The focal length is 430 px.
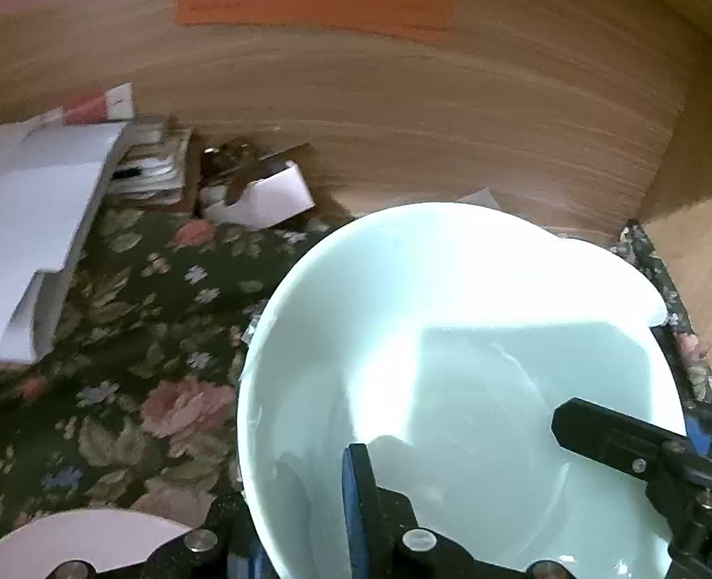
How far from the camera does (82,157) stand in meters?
0.178

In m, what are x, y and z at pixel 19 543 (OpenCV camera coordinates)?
(-0.139, 0.101, 0.112)

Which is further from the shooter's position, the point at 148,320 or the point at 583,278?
the point at 148,320

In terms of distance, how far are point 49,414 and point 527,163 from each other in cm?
45.4

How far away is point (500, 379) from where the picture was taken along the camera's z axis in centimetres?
15.5

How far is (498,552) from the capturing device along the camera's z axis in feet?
0.387

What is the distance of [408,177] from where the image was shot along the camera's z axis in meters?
0.378

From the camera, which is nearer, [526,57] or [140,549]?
[140,549]

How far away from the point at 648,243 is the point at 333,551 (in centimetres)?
50.7

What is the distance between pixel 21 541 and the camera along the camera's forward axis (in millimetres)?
113

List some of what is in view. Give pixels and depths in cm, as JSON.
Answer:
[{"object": "pale green bowl", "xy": [459, 374], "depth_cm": 15.4}, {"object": "small white box", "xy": [271, 193], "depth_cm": 28.1}, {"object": "pinkish plate", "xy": [17, 574], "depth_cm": 10.6}]

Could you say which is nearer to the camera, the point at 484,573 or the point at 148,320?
the point at 484,573

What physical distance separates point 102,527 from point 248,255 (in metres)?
0.178

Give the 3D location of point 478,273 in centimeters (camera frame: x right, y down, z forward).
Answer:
(4.4, -0.6, 15.0)

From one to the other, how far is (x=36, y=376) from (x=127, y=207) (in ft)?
0.440

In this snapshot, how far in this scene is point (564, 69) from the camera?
326mm

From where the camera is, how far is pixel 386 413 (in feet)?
0.462

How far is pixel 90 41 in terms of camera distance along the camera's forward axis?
22.8cm
